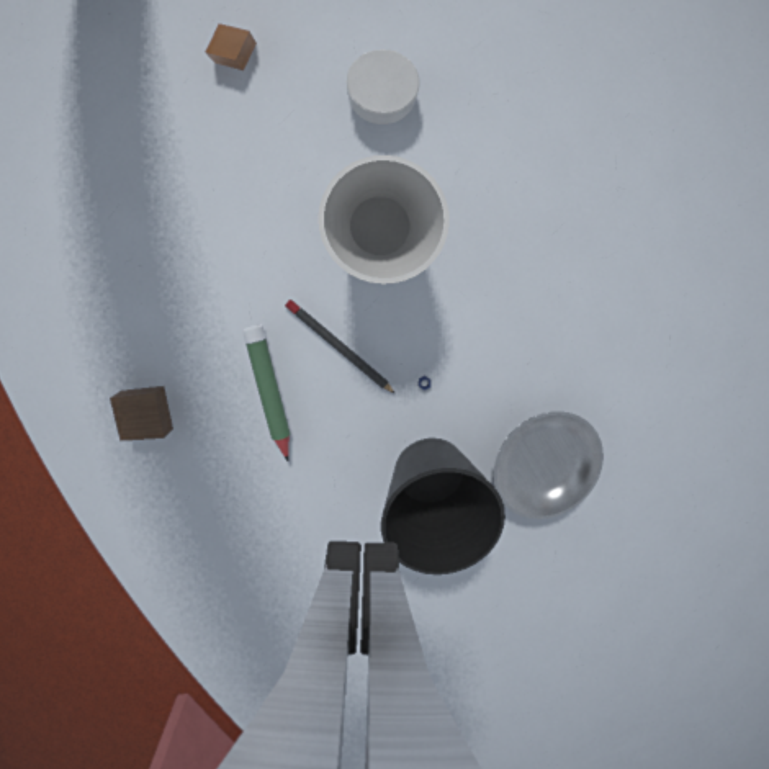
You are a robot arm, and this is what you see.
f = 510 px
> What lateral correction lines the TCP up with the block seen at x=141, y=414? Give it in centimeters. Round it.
left: 18 centimeters
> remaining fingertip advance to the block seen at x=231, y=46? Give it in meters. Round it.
0.22 meters
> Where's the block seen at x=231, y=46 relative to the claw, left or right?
left
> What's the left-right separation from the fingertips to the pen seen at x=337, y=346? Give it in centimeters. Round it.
left: 2 centimeters
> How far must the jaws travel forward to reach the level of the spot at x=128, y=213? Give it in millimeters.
246 millimeters
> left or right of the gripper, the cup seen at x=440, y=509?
right
